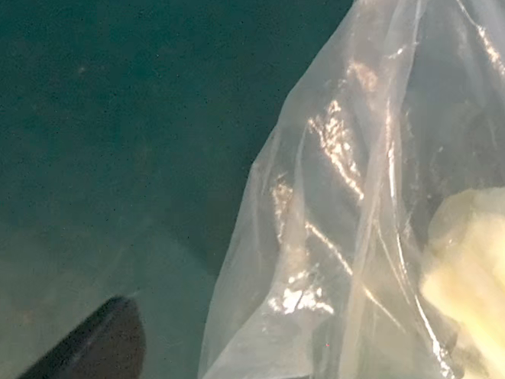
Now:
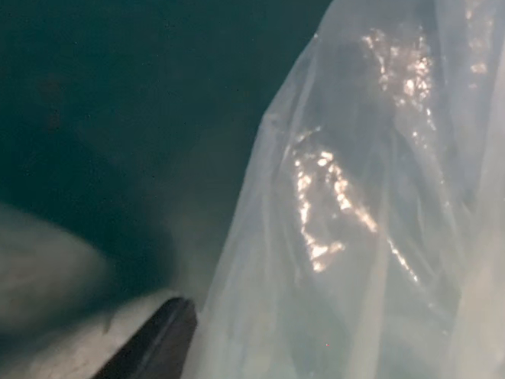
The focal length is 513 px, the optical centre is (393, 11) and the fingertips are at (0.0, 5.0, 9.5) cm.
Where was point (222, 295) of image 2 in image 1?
[229, 275]
